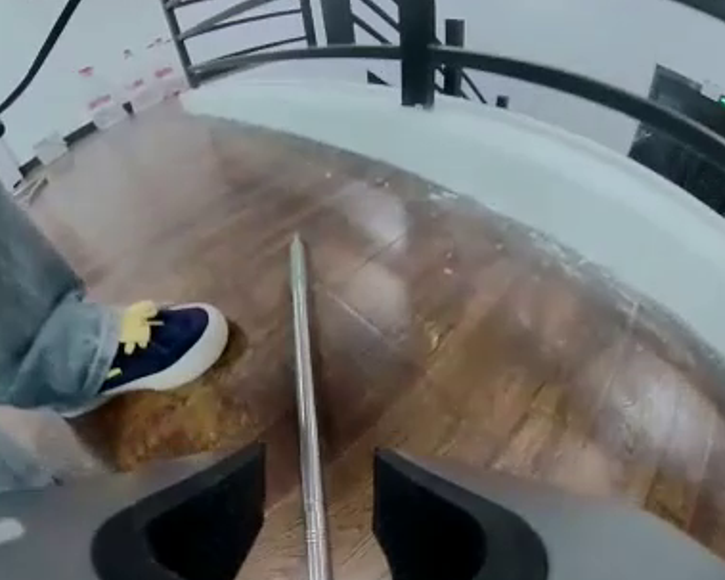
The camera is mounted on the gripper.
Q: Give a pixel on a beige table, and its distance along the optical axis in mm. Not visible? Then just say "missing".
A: missing
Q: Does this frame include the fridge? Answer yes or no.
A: No
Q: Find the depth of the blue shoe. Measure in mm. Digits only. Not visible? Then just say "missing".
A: 250
